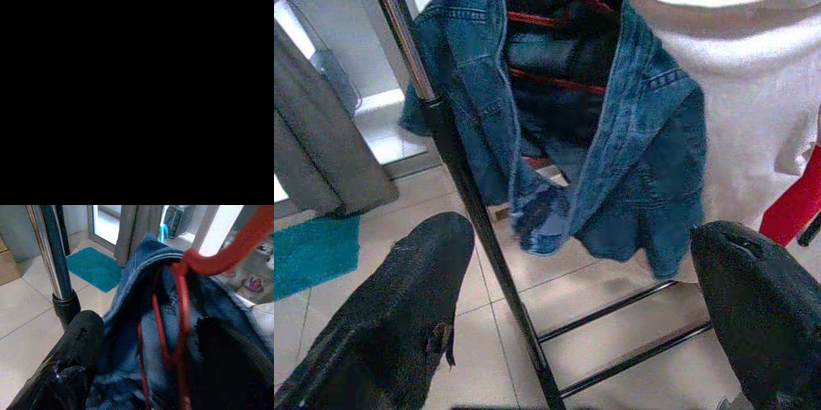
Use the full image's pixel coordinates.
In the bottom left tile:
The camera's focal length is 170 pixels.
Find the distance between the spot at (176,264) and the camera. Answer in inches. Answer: 3.6 inches.
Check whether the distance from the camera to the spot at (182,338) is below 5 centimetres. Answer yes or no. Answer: No.
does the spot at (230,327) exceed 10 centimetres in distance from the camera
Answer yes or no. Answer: No.
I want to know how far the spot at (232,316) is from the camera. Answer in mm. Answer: 98 millimetres.
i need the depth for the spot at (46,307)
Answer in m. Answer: 1.013 metres.
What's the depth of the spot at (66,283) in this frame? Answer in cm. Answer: 18.9 centimetres.
